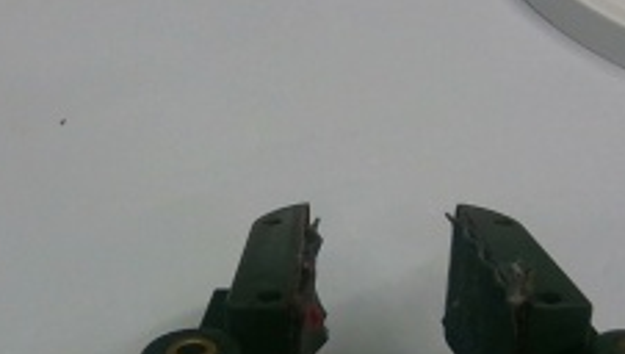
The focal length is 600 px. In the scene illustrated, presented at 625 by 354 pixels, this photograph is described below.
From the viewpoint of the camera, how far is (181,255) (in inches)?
5.71

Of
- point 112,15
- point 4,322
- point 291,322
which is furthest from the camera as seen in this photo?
point 112,15

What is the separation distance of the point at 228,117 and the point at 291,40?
44 mm

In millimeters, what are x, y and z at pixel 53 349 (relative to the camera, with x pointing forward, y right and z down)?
(128, -56, 37)

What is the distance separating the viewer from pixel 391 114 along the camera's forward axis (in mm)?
181

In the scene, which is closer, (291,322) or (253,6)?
(291,322)

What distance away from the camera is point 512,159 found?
16.7 cm

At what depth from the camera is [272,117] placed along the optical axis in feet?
0.592

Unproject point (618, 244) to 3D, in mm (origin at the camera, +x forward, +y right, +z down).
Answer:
(146, 76, 17)

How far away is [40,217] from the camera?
154mm

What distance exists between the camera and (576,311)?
71 millimetres

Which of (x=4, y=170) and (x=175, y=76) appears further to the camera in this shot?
(x=175, y=76)

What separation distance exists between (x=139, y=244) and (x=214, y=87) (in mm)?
63

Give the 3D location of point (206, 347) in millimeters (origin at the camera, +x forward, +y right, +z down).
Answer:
(72, -13, 21)

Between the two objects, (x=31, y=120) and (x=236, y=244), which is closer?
(x=236, y=244)

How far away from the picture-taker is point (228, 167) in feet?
0.544

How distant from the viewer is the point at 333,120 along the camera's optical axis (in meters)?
0.180

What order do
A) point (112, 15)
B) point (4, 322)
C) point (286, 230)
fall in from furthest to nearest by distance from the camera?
point (112, 15), point (4, 322), point (286, 230)

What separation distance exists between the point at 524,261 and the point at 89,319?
3.81 inches

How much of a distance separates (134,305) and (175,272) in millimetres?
12

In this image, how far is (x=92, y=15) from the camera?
0.219m

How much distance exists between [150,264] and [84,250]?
0.057ft

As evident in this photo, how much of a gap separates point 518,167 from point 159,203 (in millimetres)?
97
